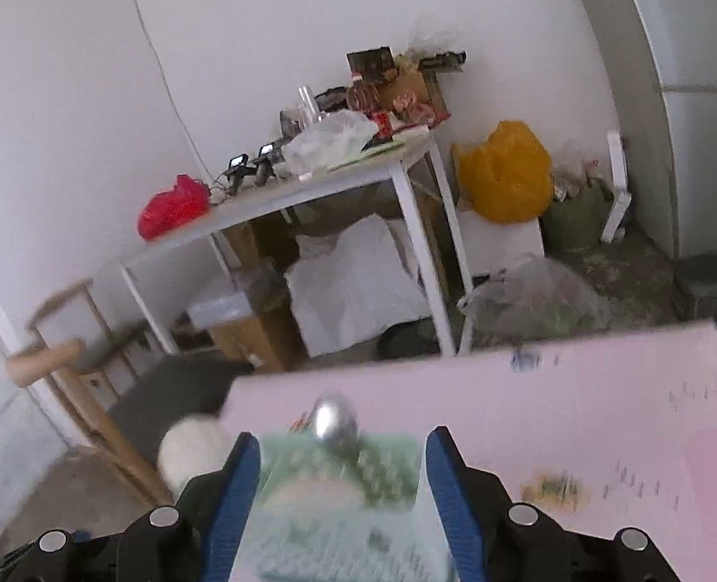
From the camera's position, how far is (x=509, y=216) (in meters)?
1.530

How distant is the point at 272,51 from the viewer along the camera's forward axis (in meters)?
1.942

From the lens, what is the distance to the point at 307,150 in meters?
0.983

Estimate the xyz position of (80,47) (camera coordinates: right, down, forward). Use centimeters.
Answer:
(-158.1, -152.7, 159.7)

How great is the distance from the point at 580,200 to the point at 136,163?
7.602 ft

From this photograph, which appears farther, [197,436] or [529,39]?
[529,39]

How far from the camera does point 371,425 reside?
0.451 meters

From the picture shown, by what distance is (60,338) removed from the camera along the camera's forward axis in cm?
143.9

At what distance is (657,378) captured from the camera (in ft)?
1.128

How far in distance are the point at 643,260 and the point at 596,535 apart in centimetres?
162.2

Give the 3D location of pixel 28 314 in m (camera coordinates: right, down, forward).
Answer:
(-1.453, 0.046, 1.323)

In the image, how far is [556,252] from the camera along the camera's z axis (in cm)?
166.7

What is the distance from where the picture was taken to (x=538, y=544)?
0.060 meters

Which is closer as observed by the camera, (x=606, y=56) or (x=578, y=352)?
(x=578, y=352)

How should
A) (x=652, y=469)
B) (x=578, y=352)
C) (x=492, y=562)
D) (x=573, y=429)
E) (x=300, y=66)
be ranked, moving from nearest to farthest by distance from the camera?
(x=492, y=562)
(x=652, y=469)
(x=573, y=429)
(x=578, y=352)
(x=300, y=66)

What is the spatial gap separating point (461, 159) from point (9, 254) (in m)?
2.028

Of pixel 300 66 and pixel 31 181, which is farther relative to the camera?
pixel 300 66

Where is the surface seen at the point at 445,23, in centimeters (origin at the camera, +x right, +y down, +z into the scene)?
(42.6, -131.2, 158.7)

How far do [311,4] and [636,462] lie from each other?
232.4 cm

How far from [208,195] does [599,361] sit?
4.169 ft

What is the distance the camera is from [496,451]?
0.353 meters

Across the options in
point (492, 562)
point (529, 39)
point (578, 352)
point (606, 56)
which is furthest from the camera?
point (529, 39)

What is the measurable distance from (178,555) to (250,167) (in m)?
1.679
